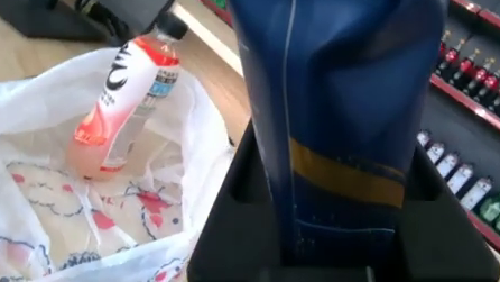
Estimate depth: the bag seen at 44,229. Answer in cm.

About 34.0 centimeters

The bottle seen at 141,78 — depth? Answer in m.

About 0.388 meters

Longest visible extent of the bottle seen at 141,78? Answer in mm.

About 210 millimeters

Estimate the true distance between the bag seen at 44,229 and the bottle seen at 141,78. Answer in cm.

About 16.9 centimeters

